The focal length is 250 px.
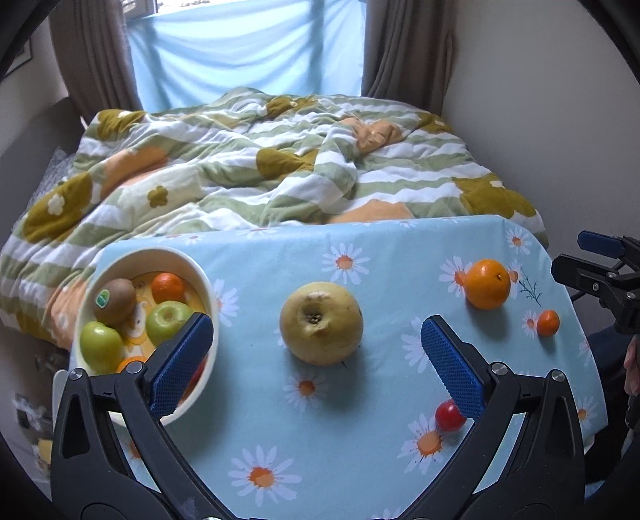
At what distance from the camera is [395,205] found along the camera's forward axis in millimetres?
543

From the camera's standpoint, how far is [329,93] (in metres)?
1.24

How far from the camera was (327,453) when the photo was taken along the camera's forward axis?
15.5 centimetres

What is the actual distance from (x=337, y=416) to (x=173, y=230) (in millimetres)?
500

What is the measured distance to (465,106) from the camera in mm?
875

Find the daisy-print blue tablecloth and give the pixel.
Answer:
(400,248)

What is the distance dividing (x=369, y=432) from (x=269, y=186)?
22.90 inches

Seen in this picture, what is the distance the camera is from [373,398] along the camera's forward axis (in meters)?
0.19

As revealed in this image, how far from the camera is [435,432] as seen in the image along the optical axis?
159mm

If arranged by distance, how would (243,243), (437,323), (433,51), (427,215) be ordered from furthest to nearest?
(433,51), (427,215), (243,243), (437,323)

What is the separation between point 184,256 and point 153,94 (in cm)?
144.9

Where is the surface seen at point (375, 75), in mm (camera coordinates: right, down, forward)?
(305, -894, 1060)

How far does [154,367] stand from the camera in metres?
0.06

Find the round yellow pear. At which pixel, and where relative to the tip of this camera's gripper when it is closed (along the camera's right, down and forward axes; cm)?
(321, 322), offset (0.3, 2.3, 4.5)

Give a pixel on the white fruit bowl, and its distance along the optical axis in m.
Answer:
(208, 288), 0.210 m

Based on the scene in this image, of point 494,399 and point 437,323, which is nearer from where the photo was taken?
point 494,399

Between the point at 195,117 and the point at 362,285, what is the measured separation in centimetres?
82.3

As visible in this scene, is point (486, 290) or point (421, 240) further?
point (421, 240)

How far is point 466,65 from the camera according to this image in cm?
75.9

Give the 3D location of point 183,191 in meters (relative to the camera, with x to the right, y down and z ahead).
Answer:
(-0.362, -0.144, 0.581)
